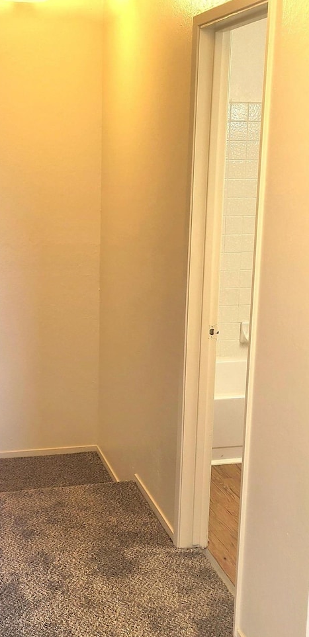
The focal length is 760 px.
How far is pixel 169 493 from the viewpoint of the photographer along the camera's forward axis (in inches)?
135

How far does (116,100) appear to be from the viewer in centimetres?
430

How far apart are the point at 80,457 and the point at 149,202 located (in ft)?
6.70

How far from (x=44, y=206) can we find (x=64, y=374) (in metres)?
1.09

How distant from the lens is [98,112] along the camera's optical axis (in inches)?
185

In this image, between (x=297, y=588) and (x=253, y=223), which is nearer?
(x=297, y=588)

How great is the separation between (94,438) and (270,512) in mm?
2857

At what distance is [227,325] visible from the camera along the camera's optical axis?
16.2 ft

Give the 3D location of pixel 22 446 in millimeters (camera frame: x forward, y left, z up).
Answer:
(4982, 870, -844)

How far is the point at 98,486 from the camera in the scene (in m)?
3.94

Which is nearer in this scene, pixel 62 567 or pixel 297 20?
pixel 297 20

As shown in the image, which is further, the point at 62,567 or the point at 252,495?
the point at 62,567

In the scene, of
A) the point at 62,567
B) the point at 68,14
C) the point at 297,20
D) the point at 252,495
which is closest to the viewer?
the point at 297,20

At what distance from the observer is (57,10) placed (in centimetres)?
450

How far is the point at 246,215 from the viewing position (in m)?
4.83

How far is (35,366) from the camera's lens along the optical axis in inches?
192

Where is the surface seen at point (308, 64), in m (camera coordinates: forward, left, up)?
(2.04, -0.41, 0.68)

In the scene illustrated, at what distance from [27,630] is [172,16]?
2501 millimetres

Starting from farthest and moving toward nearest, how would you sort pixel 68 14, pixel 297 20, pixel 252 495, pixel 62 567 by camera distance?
pixel 68 14 → pixel 62 567 → pixel 252 495 → pixel 297 20

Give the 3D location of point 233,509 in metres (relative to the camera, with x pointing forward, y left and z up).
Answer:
(3.78, -0.40, -0.96)

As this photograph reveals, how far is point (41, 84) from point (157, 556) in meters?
2.87

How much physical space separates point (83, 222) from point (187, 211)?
1.84 meters

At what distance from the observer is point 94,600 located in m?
2.85
